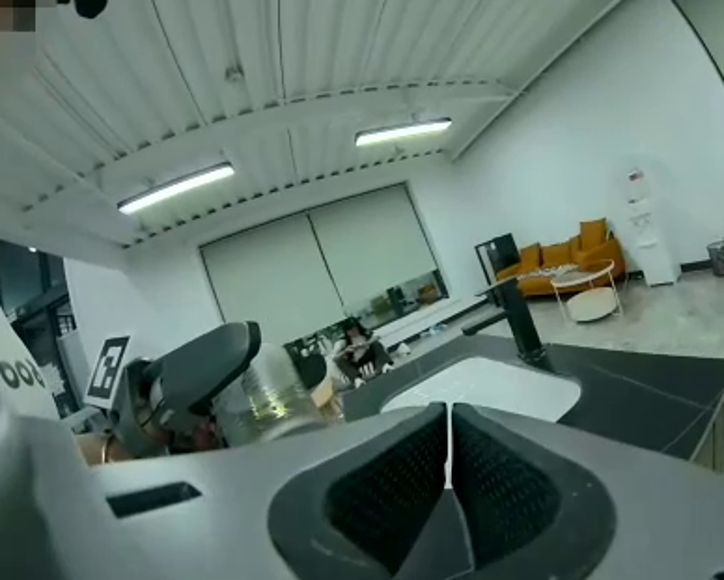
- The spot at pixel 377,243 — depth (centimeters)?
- The depth is 463.8 cm.
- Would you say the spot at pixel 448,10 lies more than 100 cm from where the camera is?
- yes
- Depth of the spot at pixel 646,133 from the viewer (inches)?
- 59.6 in or so.
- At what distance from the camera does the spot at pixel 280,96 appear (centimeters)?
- It's roughly 225.9 cm from the lens.
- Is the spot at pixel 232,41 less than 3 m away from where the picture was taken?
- yes
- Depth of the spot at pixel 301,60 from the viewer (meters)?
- 1.918 m from the camera.
